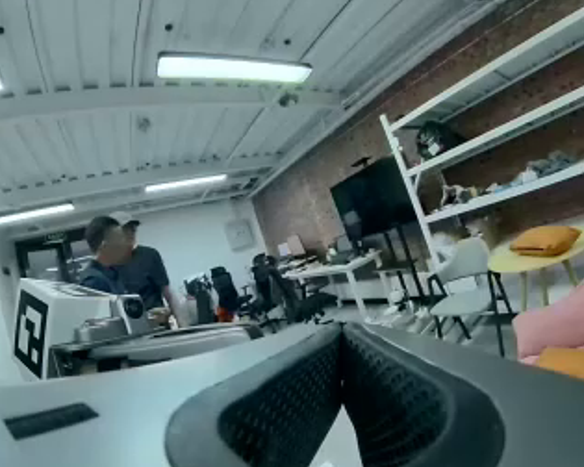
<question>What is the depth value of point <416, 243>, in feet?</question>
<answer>9.9 feet</answer>
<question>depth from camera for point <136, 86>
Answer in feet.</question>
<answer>7.5 feet</answer>
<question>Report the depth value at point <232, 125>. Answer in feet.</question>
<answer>11.9 feet</answer>
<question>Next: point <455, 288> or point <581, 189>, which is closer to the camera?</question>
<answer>point <581, 189></answer>
